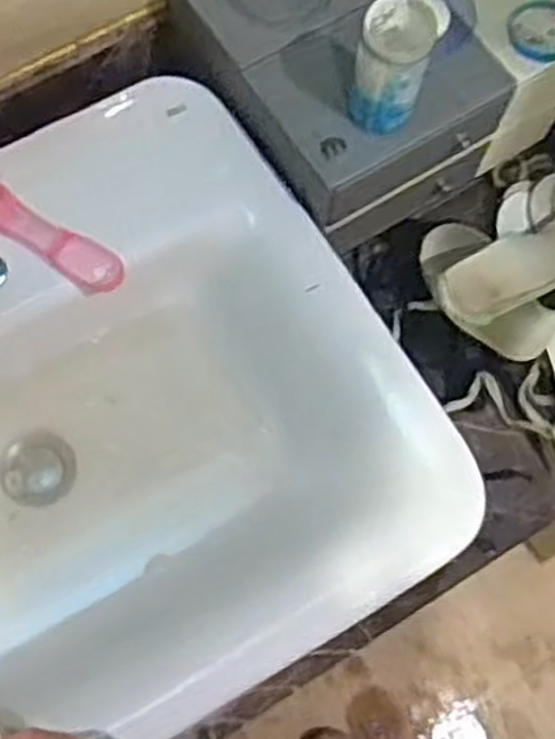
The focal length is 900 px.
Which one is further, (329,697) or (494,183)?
(329,697)

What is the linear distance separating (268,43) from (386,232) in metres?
0.20

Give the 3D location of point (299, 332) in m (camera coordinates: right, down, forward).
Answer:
(0.016, -0.028, 0.698)

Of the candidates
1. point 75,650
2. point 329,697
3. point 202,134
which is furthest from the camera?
point 329,697

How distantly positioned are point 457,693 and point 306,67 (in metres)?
0.97

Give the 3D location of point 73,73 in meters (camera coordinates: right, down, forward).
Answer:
(-0.173, -0.251, 0.761)

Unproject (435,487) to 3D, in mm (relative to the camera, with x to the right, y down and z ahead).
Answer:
(112, 84, 653)

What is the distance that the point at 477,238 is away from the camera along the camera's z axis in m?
0.74

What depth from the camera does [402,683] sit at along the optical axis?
1.32m

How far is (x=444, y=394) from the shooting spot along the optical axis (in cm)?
78.0

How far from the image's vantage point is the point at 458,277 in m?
0.71

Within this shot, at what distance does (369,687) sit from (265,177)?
86.8 centimetres

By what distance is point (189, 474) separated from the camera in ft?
2.37

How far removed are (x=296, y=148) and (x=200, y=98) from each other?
102 mm

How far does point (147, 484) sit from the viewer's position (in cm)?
72.6

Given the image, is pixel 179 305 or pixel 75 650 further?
pixel 179 305

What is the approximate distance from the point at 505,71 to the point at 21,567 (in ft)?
1.76

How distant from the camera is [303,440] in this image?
2.298 ft

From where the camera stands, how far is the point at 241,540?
2.264 ft

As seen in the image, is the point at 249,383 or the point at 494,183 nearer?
the point at 249,383

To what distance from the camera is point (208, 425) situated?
2.380ft

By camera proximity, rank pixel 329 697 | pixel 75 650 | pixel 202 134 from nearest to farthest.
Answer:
pixel 75 650
pixel 202 134
pixel 329 697

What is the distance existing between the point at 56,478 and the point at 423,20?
44.2 centimetres
